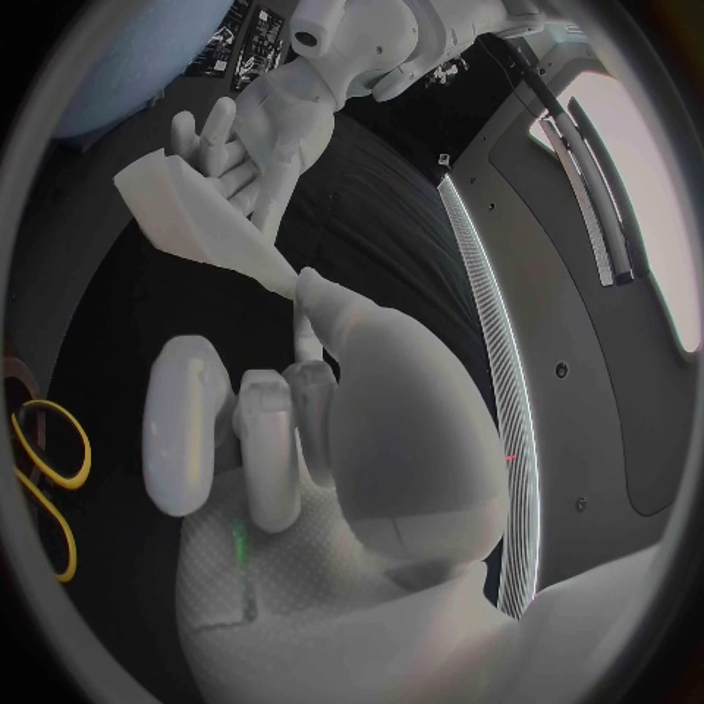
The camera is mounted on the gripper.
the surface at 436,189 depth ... 2.24 meters.
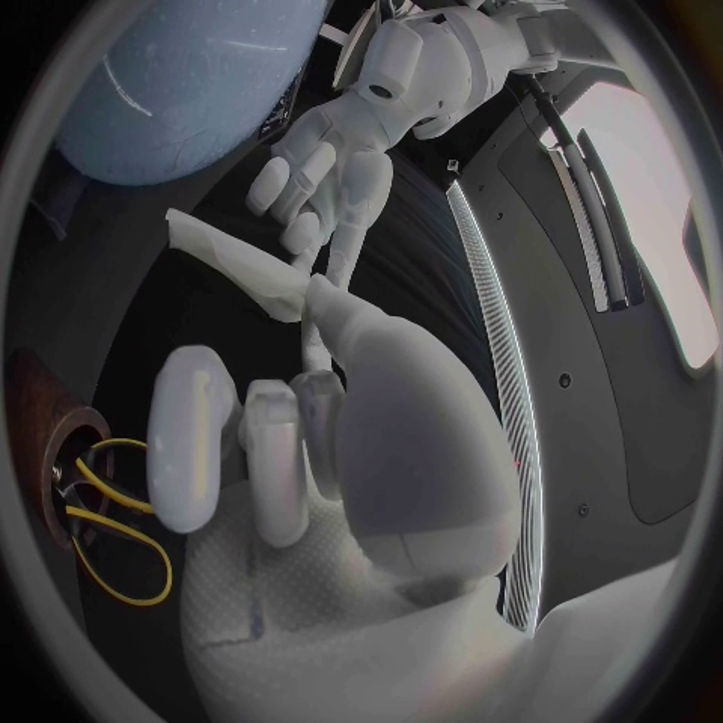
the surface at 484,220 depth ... 1.74 meters.
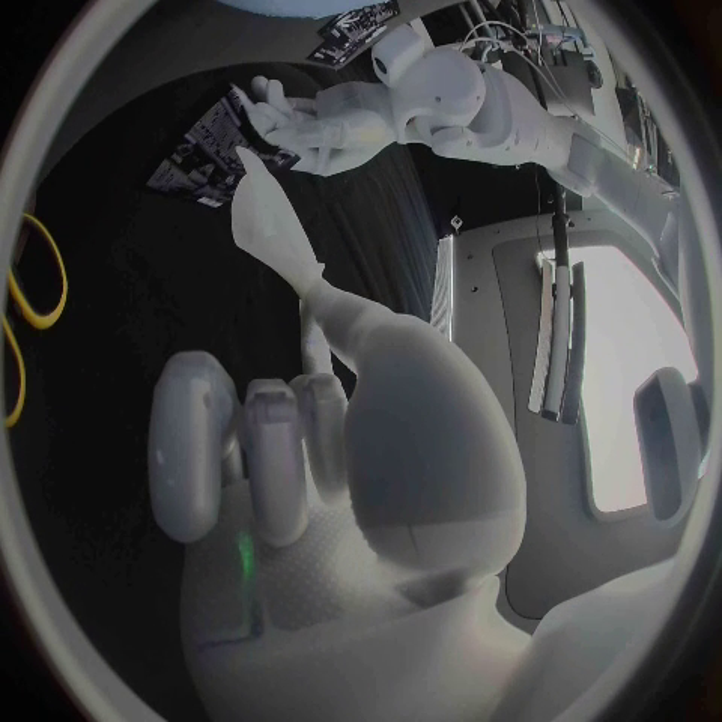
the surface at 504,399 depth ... 1.23 meters.
